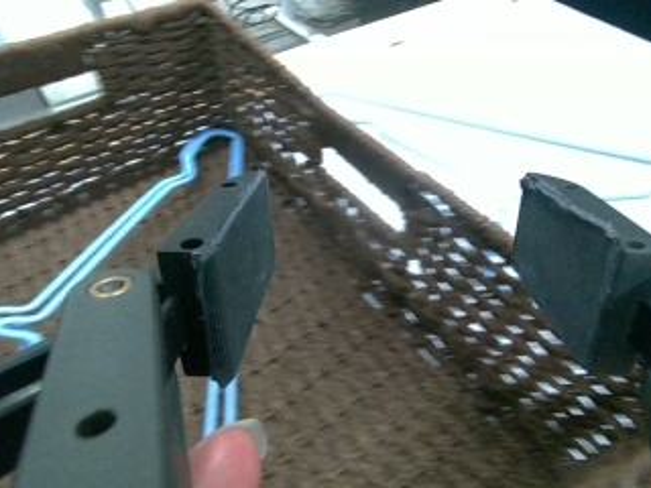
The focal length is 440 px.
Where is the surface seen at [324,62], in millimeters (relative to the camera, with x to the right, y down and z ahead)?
(0, -221, 537)

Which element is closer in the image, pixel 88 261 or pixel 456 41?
pixel 88 261

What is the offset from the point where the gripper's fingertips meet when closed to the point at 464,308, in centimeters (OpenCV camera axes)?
(5.7, 3.7, 11.3)

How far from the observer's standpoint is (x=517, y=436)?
0.23 metres

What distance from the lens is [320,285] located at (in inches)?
11.93

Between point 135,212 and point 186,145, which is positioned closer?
point 135,212

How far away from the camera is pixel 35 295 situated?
303mm

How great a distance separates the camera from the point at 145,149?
14.87 inches

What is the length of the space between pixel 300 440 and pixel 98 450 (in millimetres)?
206

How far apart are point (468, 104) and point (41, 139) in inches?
14.76

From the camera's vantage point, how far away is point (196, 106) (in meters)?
0.38

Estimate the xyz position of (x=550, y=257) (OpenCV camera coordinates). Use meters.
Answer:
(0.051, 0.003, 0.095)

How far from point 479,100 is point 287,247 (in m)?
0.28

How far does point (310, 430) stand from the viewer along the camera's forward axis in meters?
0.24

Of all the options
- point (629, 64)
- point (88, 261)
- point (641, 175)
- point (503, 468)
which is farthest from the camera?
point (629, 64)

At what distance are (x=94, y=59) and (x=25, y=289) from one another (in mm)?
160

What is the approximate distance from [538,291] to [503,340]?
11.8 cm

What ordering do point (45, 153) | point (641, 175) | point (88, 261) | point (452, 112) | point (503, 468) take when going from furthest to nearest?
point (452, 112) → point (641, 175) → point (45, 153) → point (88, 261) → point (503, 468)

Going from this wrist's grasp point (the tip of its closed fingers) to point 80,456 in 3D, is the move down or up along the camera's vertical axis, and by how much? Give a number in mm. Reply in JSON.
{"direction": "down", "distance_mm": 27}

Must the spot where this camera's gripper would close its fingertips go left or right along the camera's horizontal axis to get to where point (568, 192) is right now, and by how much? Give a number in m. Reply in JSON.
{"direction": "right", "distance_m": 0.040}

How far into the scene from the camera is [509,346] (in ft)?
0.67

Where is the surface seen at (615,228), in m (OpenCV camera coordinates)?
(0.054, -0.003, 0.078)

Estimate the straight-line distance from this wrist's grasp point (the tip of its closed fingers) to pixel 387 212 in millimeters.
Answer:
155

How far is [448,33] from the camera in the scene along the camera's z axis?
1.806ft

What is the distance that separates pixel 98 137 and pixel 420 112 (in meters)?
0.29

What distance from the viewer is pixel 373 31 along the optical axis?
0.59 metres

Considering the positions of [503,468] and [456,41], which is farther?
[456,41]
